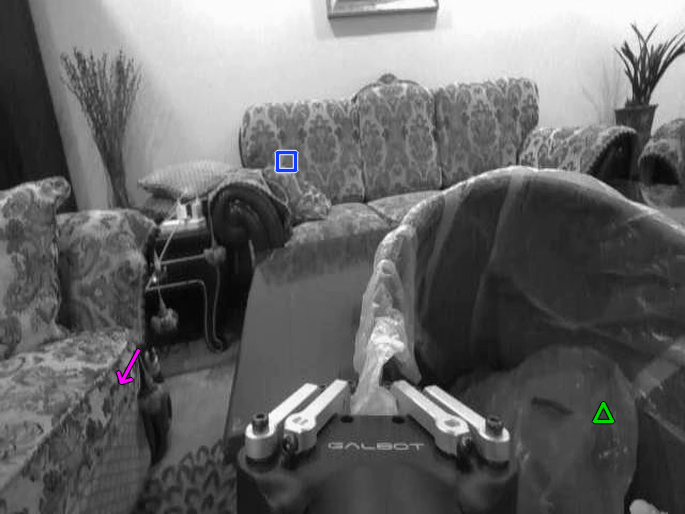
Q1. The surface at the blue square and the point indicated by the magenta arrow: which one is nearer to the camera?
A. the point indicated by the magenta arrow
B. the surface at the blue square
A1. A.

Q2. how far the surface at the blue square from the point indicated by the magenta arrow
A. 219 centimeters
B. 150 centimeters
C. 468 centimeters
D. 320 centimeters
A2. B.

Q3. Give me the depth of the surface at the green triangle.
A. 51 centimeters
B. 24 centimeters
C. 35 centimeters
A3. B.

